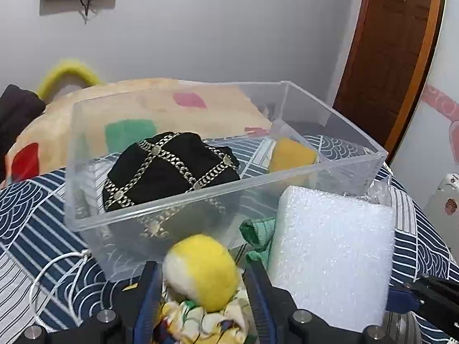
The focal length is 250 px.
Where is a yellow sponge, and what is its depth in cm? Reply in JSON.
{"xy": [292, 153], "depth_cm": 23.3}
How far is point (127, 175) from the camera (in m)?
0.198
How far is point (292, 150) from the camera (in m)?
0.235
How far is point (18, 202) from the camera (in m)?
0.202
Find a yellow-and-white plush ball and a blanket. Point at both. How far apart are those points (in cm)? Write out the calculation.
Yellow-and-white plush ball: at (200, 272), depth ≈ 12.9 cm
Blanket: at (138, 102), depth ≈ 23.7 cm
Gap in the image plane ≈ 15.3 cm
Depth gap = 23.7 − 12.9 = 10.8 cm
Total distance = √(gap in the image plane² + depth gap²) = √(15.3² + 10.8²) = 18.7 cm
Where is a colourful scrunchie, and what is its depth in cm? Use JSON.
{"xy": [204, 329], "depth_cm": 11.4}
